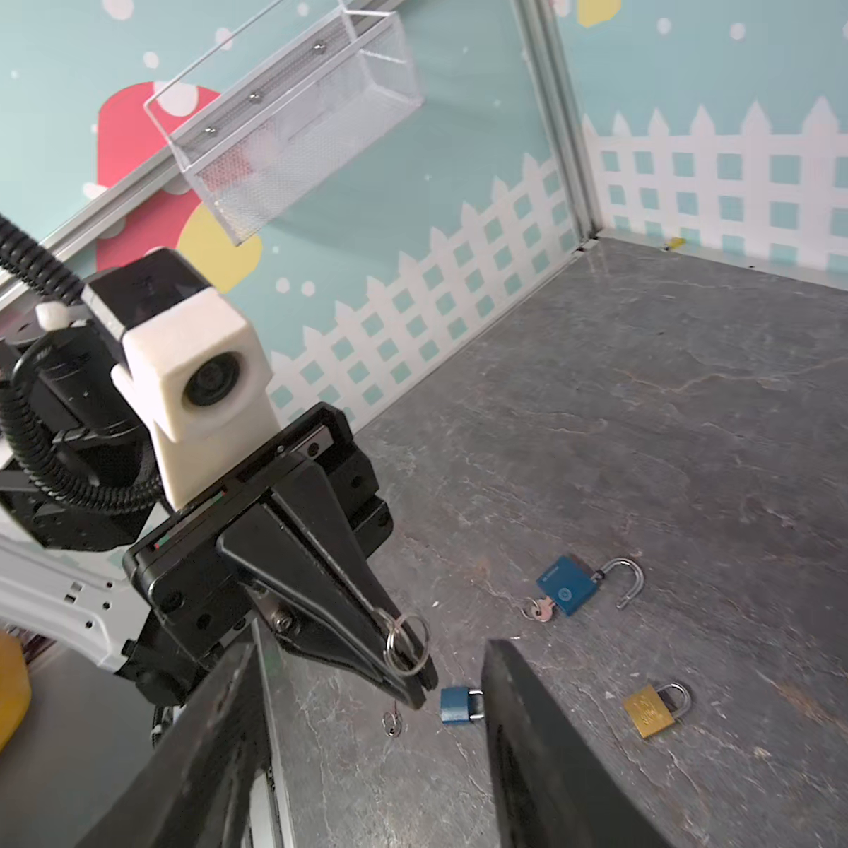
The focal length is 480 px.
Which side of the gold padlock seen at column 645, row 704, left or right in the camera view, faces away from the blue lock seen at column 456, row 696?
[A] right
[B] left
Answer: A
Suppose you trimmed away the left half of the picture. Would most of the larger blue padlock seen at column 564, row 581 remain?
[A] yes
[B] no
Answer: A
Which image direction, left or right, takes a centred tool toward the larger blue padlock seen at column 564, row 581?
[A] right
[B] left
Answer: A
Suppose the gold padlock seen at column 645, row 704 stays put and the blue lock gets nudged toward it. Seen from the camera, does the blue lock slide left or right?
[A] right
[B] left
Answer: A
